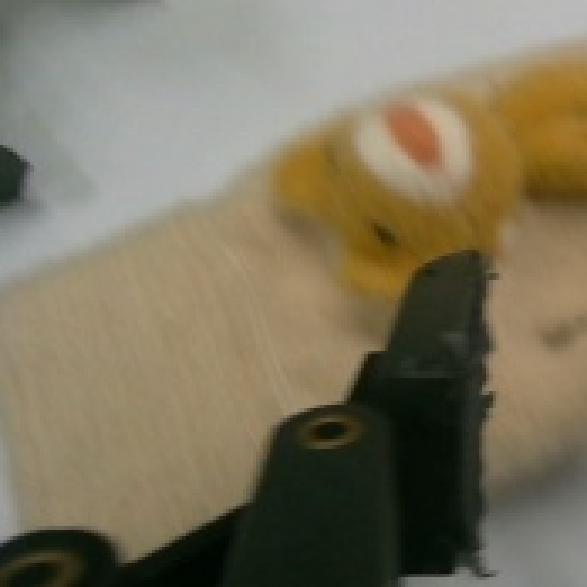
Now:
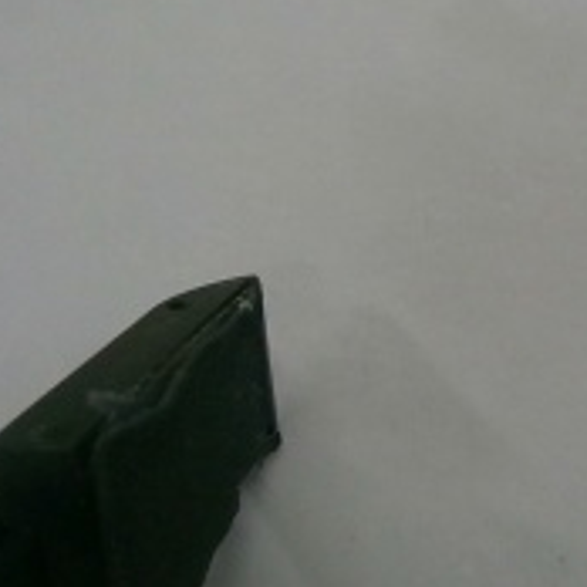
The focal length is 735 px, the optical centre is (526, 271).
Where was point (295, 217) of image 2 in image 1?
out of view
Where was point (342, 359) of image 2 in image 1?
out of view
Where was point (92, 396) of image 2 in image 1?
on the gripper
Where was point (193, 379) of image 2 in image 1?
on the gripper
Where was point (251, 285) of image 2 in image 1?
on the gripper
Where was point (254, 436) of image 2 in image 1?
on the gripper
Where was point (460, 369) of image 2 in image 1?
out of view
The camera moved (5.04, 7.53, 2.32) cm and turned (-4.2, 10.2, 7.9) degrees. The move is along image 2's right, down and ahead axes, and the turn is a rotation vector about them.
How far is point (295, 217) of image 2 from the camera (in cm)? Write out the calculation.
In image 1: out of view, so can't triangulate
Estimated depth ≈ 11.7 cm
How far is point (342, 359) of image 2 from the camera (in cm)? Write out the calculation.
In image 1: out of view, so can't triangulate
Estimated depth ≈ 10.6 cm
